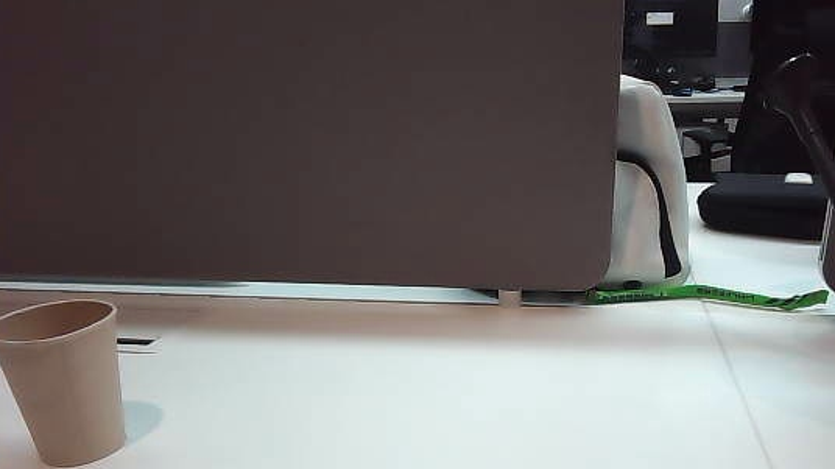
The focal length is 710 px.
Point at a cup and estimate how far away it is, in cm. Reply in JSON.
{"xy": [55, 348], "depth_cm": 42.6}
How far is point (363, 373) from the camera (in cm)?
58.5
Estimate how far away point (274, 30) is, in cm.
65.1
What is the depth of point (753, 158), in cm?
297.8
